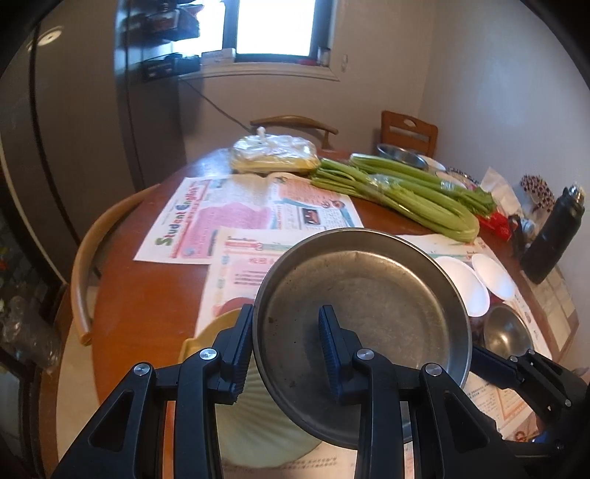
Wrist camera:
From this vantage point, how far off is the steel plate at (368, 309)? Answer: 0.139 m.
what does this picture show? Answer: a black gripper holds a round metal dish over a wooden table with newspapers, green vegetables and kitchenware on it.
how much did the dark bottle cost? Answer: can't tell from the photo
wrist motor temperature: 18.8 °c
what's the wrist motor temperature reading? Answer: 18.8 °c
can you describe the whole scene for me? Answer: it's an indoor room with a wooden table partly covered in newspaper, with long green stalks, bowls and a dark bottle on it. wooden chairs stand around the table, and a bright window is set in the back wall. black gripper fingers in the foreground are holding a round metal dish.
